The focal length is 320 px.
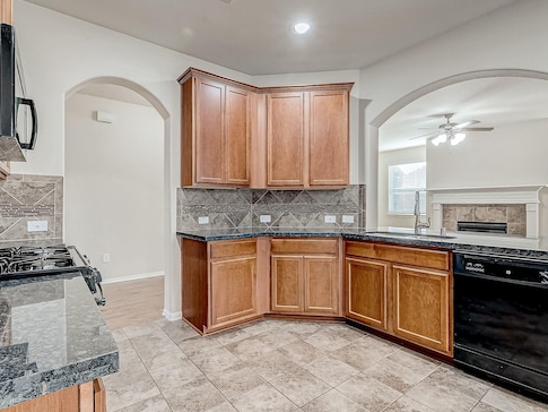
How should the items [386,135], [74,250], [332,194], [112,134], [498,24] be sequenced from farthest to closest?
[386,135], [112,134], [332,194], [498,24], [74,250]

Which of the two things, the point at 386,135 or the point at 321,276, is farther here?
the point at 386,135

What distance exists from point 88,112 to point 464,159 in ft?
23.1

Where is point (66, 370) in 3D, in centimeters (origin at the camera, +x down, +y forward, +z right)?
(30, 55, -38)

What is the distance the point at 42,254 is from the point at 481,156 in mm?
7424

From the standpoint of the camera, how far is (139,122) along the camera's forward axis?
4.88m

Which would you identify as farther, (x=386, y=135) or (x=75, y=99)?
(x=386, y=135)

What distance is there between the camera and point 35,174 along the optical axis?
8.01ft

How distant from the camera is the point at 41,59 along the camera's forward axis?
2.50 metres

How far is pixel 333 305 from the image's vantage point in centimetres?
320

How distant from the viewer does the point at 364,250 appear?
2.99 m

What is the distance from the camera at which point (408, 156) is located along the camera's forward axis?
8.41 meters

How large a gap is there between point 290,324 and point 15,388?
2.88m

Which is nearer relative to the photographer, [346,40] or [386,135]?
[346,40]

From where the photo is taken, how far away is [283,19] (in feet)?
9.08

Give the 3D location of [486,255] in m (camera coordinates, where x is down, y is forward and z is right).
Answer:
(0.33, 2.22, 1.43)

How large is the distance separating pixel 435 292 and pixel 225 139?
2.37m

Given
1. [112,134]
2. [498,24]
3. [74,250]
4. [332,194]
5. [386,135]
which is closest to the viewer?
[74,250]

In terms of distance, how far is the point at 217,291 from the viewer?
2891 mm

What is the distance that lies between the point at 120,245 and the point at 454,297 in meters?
4.31

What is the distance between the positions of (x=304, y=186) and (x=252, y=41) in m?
1.57

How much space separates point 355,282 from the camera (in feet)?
10.1

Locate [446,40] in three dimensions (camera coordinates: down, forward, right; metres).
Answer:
(-1.55, 3.04, 1.61)
